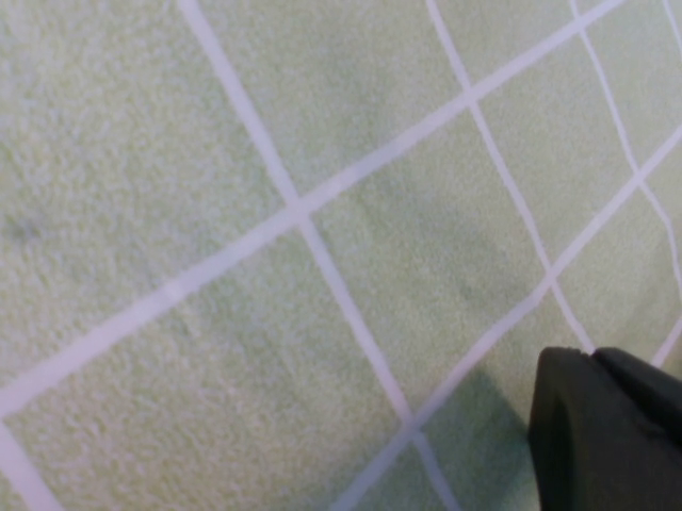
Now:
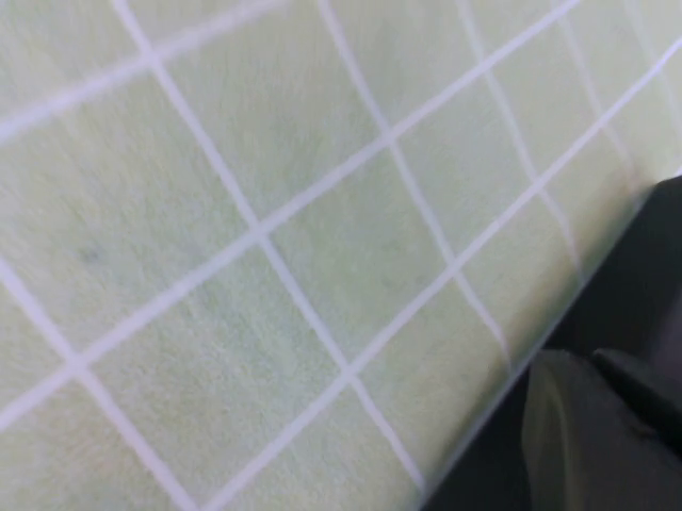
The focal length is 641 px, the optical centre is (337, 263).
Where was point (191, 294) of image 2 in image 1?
[191, 301]
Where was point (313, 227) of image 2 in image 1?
[374, 208]
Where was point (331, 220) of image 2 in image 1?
[399, 201]
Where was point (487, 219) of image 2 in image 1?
[588, 215]
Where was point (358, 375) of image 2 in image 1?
[423, 429]
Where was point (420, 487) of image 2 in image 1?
out of view
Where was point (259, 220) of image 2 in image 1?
[299, 194]
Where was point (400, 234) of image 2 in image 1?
[485, 227]
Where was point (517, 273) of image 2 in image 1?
[619, 288]
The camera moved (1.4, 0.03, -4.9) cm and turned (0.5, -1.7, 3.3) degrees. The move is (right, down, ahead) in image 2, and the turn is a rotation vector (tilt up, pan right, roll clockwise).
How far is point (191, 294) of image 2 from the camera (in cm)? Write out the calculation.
Same point in image 1: (191, 301)
Lens distortion: small
With the camera's turn undone = (191, 301) rotated by (-0.5, 1.7, -3.3) degrees = (213, 314)
Disparity in x = 213 − 191 = 22 px
Pixels from centre = 213 − 337 = -124 px
Depth = (focal length × move right − pixels from centre × move ahead) ÷ disparity = (641 × 1.4 − (-124) × (-4.9)) ÷ 22 = (897.4 − 607.6) ÷ 22 = 289.8 ÷ 22 = 13.2 cm
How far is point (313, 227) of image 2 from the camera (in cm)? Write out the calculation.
Same point in image 1: (374, 208)
Lens distortion: small
With the camera's turn undone = (374, 208) rotated by (-0.5, 1.7, -3.3) degrees = (390, 211)
Disparity in x = 390 − 313 = 77 px
Pixels from centre = 390 − 337 = 53 px
Depth = (focal length × move right − pixels from centre × move ahead) ÷ disparity = (641 × 1.4 − 53 × (-4.9)) ÷ 77 = (897.4 − (-259.7)) ÷ 77 = 1157.1 ÷ 77 = 15.0 cm
